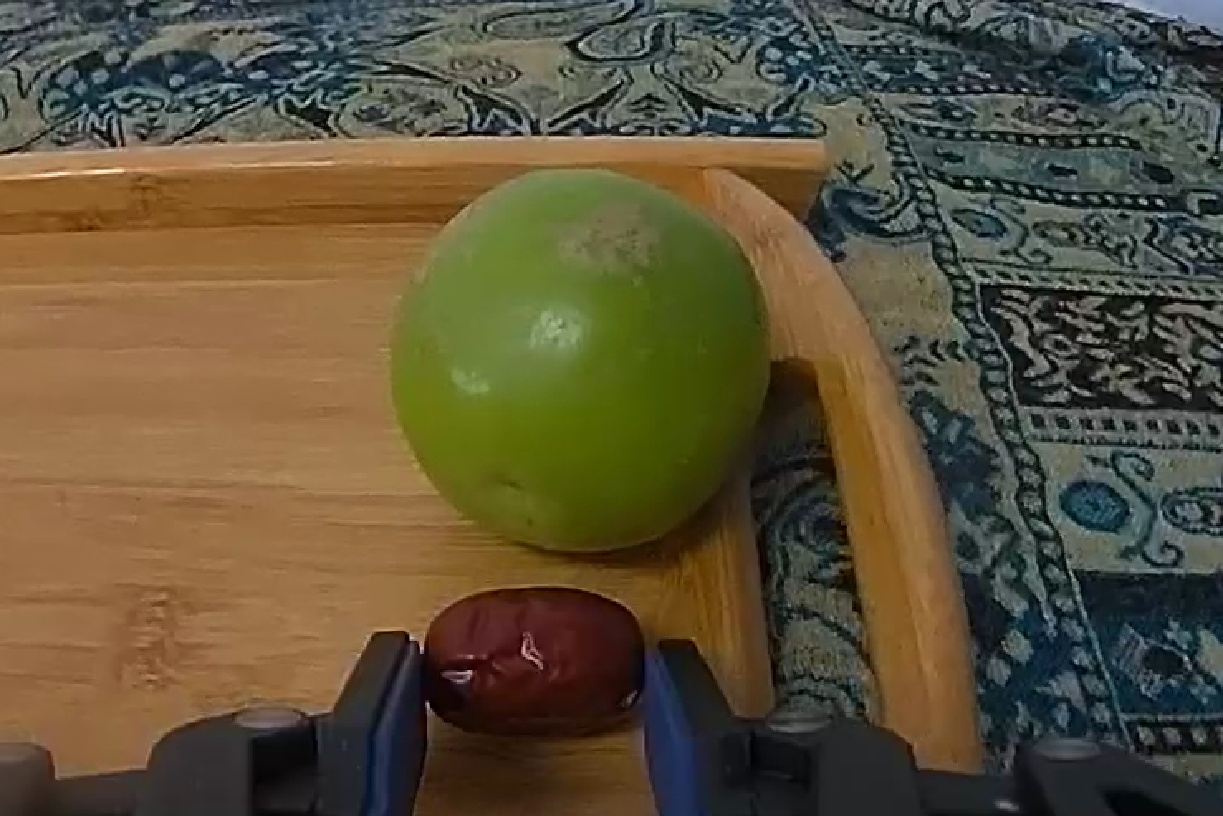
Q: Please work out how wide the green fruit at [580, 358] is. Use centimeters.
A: 5.7
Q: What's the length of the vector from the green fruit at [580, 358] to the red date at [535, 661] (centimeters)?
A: 4.7
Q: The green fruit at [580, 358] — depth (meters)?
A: 0.171
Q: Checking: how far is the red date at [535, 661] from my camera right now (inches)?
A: 5.6
